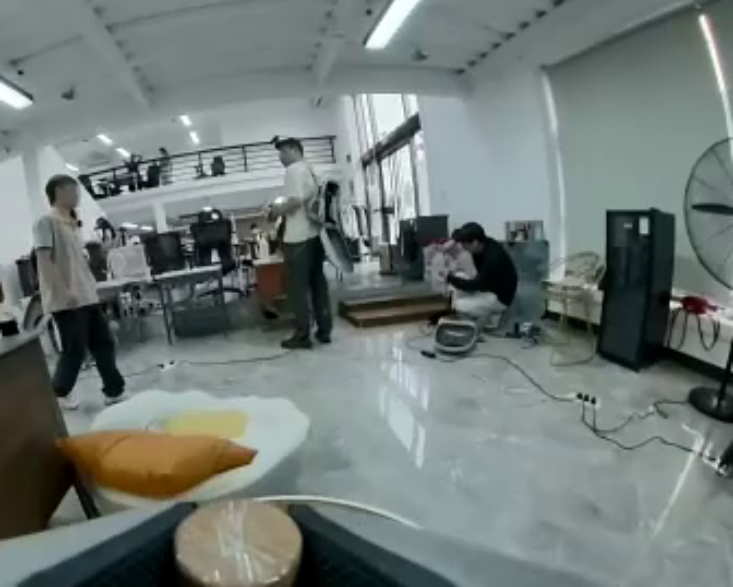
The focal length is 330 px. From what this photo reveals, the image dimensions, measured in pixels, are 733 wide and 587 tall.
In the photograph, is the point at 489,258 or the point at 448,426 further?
the point at 489,258

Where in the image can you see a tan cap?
(238, 559)

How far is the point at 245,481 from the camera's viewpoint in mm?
746

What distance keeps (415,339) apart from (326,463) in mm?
1838

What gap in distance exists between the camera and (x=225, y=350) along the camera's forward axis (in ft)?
9.182

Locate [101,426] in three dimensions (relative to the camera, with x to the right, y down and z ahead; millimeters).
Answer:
(-945, 483, 871)

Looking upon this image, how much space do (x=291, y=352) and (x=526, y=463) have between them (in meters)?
1.933

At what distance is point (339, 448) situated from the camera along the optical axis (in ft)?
4.551

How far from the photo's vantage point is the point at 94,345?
158.4cm

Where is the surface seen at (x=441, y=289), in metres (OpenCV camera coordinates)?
(0.885, -0.057, 4.082)

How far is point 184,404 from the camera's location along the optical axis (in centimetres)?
125.9

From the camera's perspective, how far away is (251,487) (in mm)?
748

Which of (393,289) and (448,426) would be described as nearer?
(448,426)

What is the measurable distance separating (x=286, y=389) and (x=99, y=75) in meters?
3.339

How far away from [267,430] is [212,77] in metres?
3.682

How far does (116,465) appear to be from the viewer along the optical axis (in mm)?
581

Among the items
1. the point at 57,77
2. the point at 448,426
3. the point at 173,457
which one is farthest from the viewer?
the point at 57,77

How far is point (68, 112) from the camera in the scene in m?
2.469
